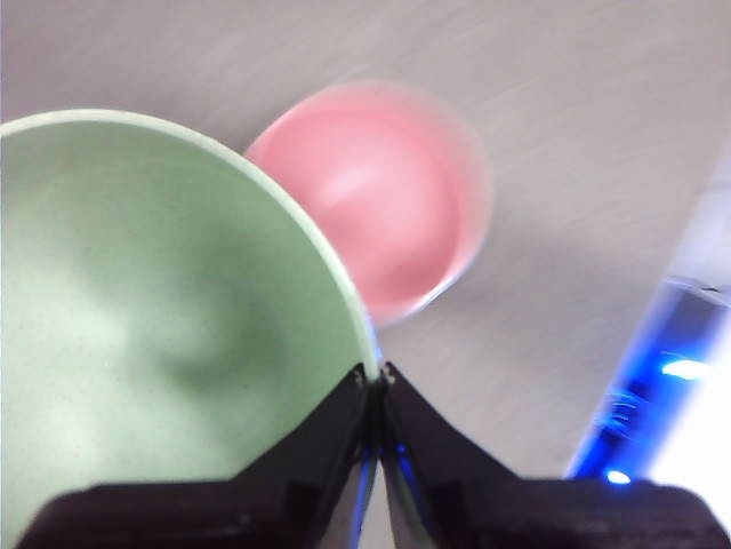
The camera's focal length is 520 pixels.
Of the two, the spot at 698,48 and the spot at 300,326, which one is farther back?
spot at 698,48
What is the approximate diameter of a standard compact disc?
A standard compact disc is approximately 12 centimetres in diameter.
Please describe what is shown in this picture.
A dark gripper holds the rim of a pale green bowl above a greyish surface, with a pink, round, open container beside it and a glowing blue light near the right edge.
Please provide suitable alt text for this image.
A robotic gripper grasps a green bowl beside a pink container.
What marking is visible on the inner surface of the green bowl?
Small dark specks
